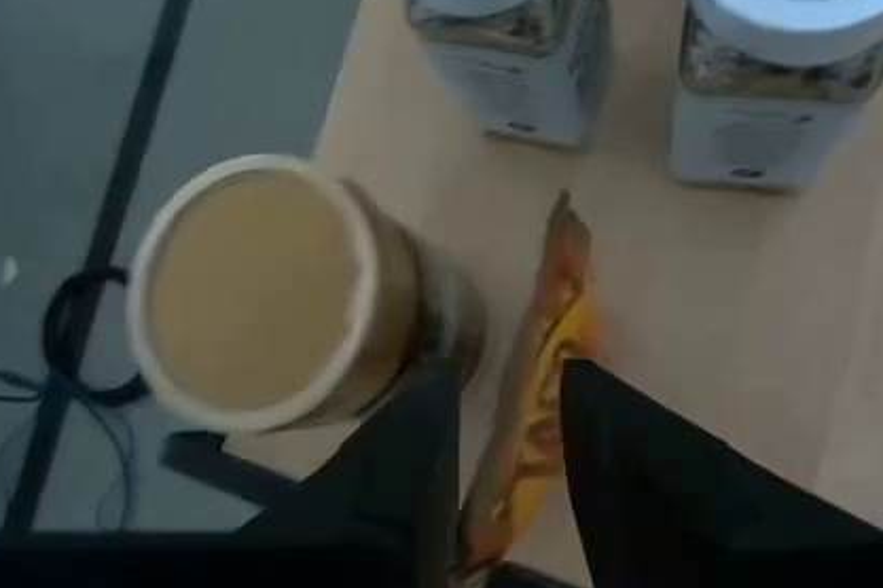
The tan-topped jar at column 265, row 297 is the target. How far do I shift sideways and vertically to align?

Left by 4.7 centimetres, up by 0.3 centimetres.

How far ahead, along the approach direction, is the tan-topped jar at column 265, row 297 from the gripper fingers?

~3.2 centimetres.

